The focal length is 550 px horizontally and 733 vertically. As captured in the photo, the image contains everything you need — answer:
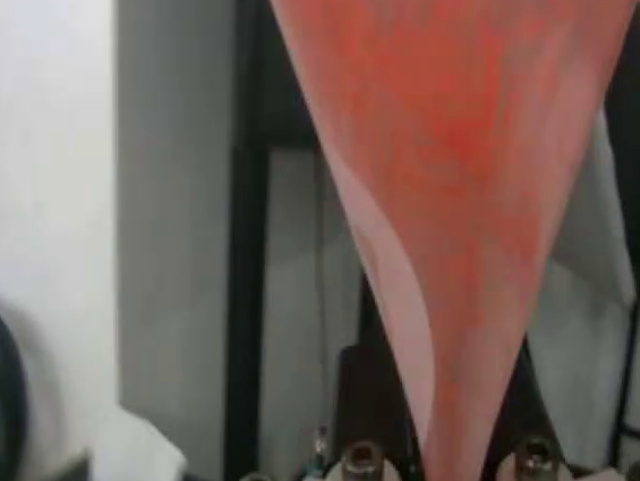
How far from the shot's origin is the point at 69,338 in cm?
75.2

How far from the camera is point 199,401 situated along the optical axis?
85.6 centimetres

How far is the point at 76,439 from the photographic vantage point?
77.8 centimetres

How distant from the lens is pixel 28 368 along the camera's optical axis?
79.6 centimetres

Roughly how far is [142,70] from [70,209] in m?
0.157

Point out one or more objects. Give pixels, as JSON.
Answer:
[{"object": "red cup", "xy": [454, 136]}]

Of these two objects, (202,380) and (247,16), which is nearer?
(247,16)

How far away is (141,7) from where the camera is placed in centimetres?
68.6

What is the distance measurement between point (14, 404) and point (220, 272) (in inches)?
11.63

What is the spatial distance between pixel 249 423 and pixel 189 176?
10.81 inches

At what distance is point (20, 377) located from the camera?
71.6cm

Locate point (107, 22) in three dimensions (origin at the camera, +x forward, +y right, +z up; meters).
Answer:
(0.654, -0.237, 0.183)

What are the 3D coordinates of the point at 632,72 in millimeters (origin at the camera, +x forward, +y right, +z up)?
(1300, 776, 315)

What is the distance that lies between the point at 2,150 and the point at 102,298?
199 mm

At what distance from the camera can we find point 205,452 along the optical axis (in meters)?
0.870

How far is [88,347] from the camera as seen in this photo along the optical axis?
739mm
